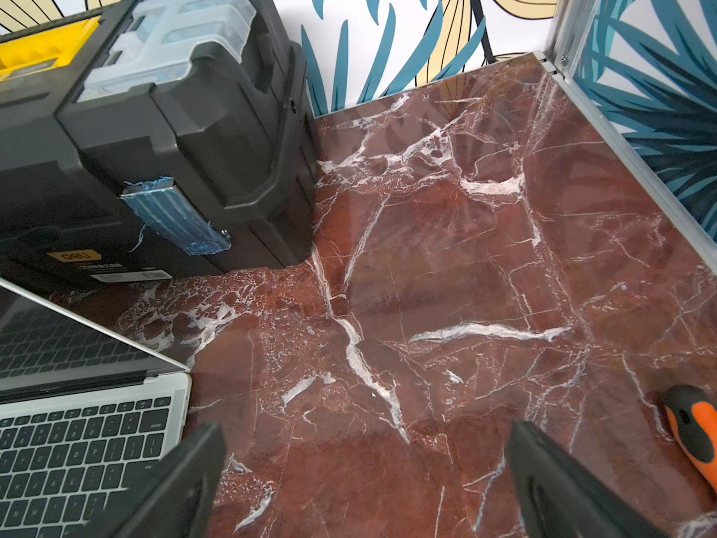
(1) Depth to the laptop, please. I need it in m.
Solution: 0.292
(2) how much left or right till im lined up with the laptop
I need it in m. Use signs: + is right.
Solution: -0.292
